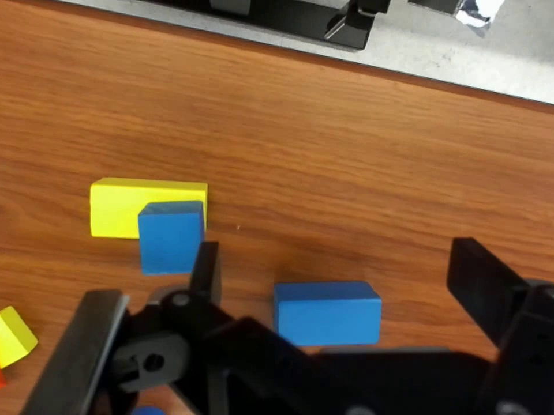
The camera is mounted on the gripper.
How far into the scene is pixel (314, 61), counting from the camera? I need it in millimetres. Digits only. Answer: 245
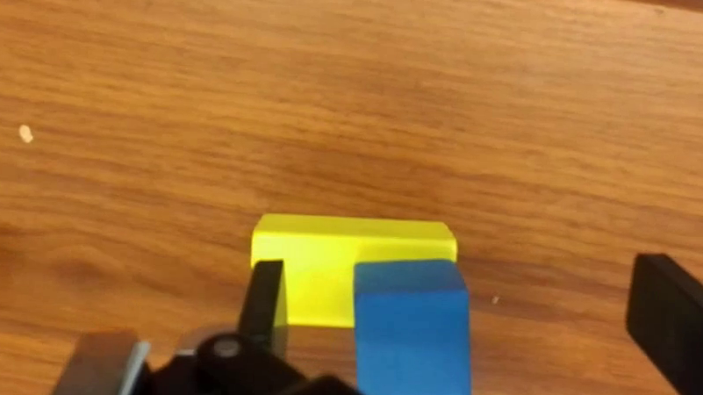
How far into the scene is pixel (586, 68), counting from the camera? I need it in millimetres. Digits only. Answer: 207
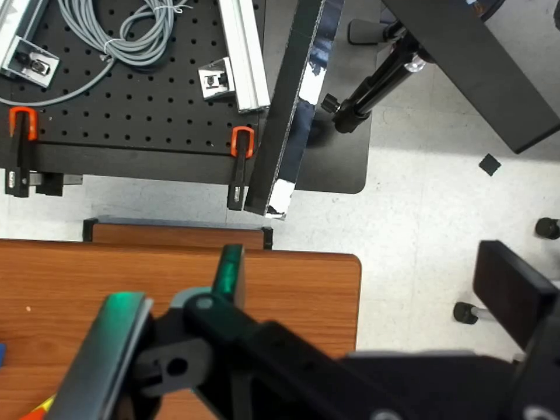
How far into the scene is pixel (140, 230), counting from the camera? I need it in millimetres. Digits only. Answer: 791
